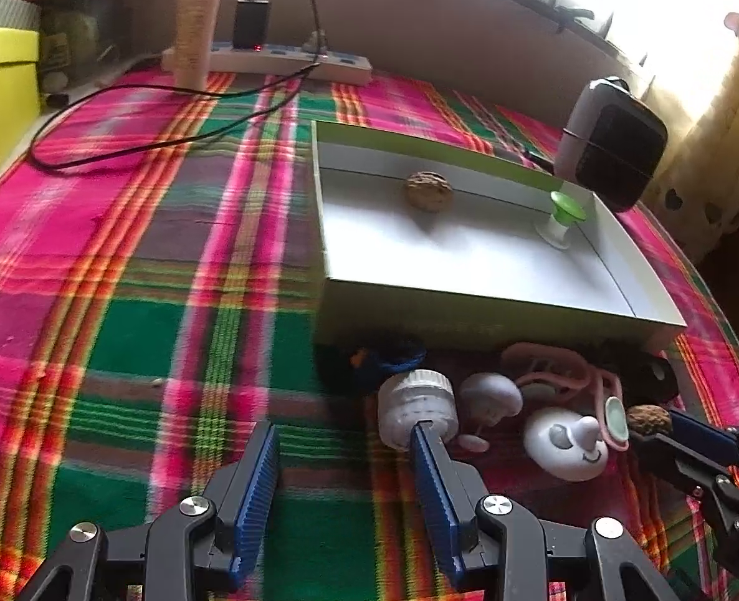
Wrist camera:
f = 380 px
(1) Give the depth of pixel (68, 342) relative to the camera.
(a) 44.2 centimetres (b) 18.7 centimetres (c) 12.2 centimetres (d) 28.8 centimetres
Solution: (c)
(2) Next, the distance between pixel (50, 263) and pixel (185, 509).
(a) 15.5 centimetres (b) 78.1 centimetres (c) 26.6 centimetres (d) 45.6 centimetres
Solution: (a)
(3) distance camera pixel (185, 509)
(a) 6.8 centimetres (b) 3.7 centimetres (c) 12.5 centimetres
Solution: (a)
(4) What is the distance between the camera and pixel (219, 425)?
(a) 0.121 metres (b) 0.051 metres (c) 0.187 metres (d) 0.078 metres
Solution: (a)
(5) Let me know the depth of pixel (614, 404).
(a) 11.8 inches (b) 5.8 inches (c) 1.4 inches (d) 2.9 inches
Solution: (b)
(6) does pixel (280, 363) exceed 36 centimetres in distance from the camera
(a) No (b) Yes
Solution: (a)
